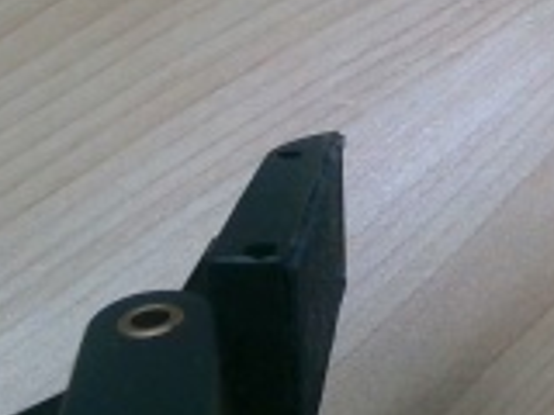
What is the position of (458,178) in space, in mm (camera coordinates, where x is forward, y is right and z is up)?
(158, 39, 6)

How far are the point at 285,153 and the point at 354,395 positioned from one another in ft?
0.192

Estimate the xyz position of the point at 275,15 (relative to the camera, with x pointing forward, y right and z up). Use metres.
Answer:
(0.184, 0.000, 0.047)

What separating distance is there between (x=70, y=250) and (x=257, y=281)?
0.090m

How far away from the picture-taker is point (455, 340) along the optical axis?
0.462 ft

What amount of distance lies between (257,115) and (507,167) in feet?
0.185

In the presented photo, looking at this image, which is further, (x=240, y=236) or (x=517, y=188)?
(x=517, y=188)

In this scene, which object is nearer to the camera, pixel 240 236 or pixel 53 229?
pixel 240 236

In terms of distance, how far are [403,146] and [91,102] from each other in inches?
2.74

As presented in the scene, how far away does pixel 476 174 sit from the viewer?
15.8 cm

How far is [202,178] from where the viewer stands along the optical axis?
163mm

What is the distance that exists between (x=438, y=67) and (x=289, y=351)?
0.112 metres

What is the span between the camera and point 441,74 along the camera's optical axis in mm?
172

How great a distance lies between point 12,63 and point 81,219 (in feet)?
0.152

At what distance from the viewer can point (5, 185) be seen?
0.166 meters

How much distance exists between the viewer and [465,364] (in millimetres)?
138

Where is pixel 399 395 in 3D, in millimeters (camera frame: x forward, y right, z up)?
(137, 23, -34)

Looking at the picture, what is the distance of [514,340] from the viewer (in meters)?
0.139

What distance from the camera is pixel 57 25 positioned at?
187mm

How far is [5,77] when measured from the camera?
18.0 cm
